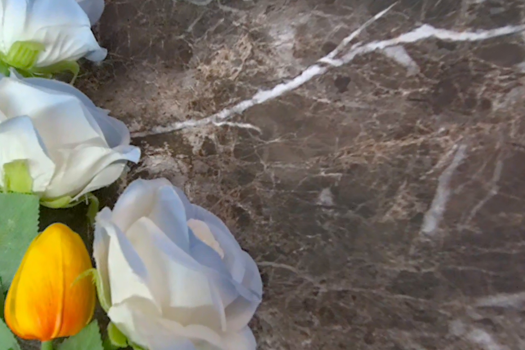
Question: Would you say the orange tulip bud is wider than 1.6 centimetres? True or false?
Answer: True.

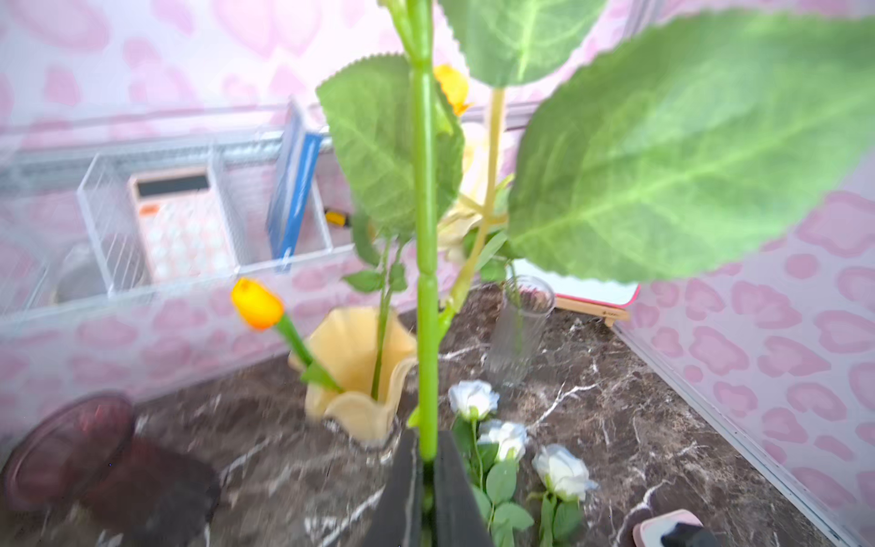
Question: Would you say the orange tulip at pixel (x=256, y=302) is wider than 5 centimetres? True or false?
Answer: False.

